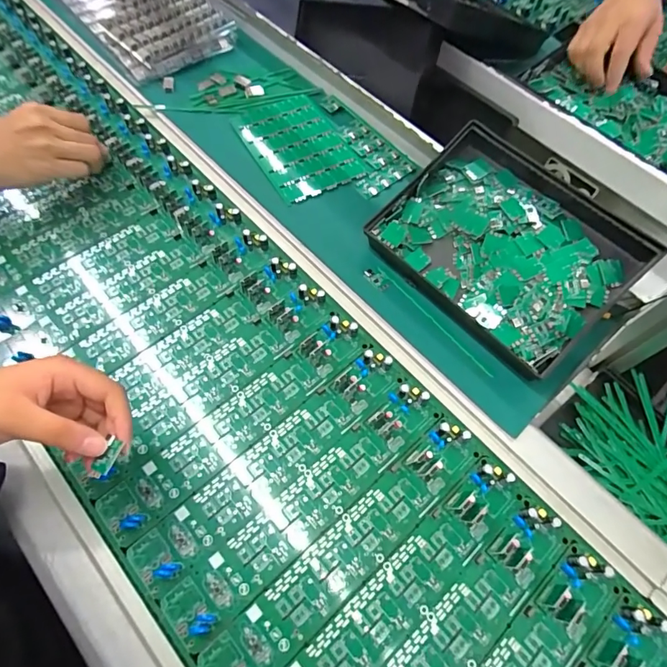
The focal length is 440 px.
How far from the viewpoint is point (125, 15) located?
0.653 meters

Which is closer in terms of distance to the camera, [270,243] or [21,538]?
[21,538]

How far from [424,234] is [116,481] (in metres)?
0.383

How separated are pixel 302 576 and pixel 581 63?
71.7 cm

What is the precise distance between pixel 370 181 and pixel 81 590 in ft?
1.619

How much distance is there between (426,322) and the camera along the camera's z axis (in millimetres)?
453

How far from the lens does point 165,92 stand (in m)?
0.602

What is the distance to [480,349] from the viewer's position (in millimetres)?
438

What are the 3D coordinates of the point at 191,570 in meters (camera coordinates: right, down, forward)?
(-0.113, 0.188, 0.345)

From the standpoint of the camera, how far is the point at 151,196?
528 millimetres

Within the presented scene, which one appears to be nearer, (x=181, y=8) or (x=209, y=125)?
(x=209, y=125)

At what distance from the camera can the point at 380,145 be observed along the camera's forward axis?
56.7cm

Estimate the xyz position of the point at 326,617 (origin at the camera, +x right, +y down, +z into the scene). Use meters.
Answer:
(-0.006, 0.218, 0.334)

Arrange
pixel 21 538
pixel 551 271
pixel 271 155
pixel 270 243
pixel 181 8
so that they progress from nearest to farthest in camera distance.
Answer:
pixel 21 538 < pixel 551 271 < pixel 270 243 < pixel 271 155 < pixel 181 8

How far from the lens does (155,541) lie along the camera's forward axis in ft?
1.158

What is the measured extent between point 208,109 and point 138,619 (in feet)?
1.905

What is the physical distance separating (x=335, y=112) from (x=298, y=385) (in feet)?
1.276

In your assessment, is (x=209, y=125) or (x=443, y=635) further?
(x=209, y=125)

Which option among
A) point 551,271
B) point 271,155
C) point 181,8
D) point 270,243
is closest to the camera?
point 551,271

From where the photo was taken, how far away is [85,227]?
1.635ft

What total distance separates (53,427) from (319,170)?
0.404 meters

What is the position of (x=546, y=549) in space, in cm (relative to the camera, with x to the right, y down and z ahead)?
(17.8, 18.1, 36.8)

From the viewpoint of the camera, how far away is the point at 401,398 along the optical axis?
417 millimetres
